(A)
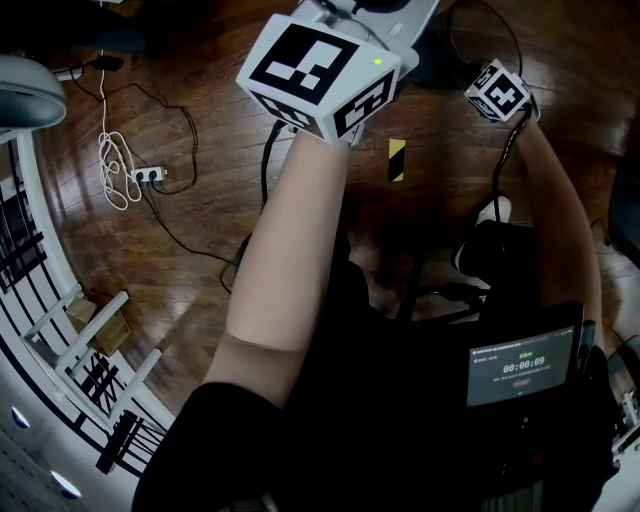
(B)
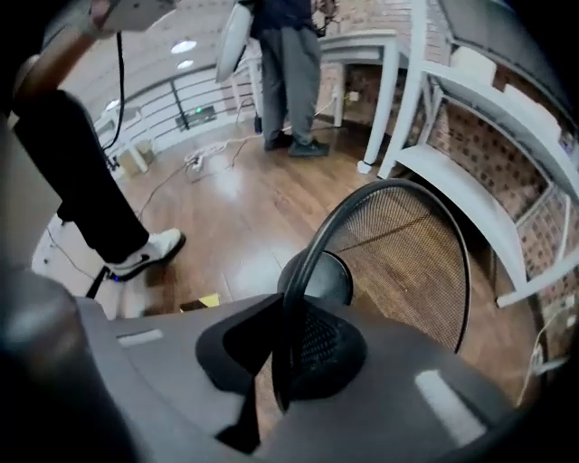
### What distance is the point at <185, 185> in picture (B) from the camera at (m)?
About 0.689 meters.

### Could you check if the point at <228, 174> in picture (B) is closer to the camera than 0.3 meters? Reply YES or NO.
NO.

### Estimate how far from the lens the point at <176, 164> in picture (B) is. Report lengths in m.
About 0.939 meters.

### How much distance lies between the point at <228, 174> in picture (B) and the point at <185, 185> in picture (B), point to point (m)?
About 0.285 meters.

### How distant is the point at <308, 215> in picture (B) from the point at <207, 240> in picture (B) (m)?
About 0.379 meters.

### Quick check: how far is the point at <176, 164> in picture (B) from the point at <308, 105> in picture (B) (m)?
About 1.160 meters.

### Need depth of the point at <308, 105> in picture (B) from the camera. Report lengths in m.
About 0.577 meters.

